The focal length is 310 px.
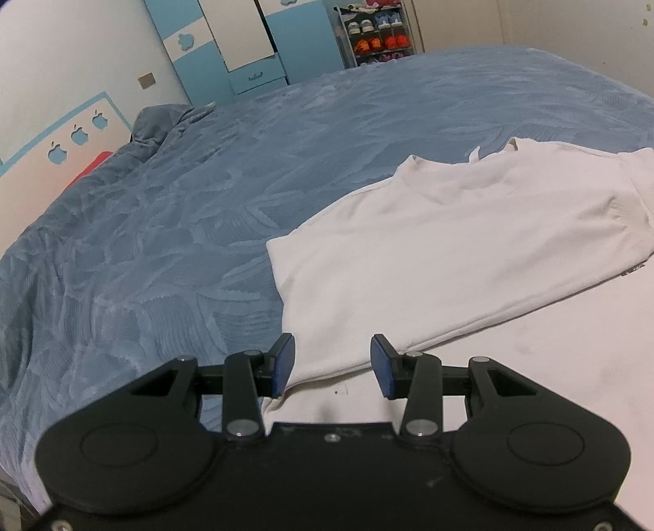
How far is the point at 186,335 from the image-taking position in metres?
0.300

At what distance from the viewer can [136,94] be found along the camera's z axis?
4.208ft

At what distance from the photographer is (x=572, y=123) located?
1.159ft

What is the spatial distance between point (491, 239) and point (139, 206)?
0.776 meters

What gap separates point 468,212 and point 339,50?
1.870m

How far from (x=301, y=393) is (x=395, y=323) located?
0.285 feet

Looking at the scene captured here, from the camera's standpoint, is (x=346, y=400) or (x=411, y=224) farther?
(x=411, y=224)

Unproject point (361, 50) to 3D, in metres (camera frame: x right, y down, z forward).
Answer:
(0.197, -1.524, 1.790)

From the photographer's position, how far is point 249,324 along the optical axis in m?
0.288

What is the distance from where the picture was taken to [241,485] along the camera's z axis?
0.141ft

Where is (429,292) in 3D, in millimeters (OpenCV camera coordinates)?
(76, 23, 235)

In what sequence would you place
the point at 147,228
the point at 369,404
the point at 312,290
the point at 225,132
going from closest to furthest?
the point at 369,404 < the point at 312,290 < the point at 147,228 < the point at 225,132

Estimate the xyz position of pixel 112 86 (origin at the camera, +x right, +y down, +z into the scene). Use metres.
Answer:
(-1.184, -0.947, 1.089)

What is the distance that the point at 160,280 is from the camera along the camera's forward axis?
15.51 inches

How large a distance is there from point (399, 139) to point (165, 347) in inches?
18.32

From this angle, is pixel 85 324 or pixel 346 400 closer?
pixel 346 400

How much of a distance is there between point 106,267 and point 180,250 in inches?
8.52

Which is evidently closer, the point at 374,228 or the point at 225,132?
the point at 374,228

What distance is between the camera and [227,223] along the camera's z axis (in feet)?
1.493

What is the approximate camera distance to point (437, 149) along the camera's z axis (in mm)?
416

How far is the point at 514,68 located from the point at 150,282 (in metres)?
1.056

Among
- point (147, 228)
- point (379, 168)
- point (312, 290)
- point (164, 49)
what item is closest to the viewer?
point (312, 290)

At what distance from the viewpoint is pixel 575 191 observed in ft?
0.799
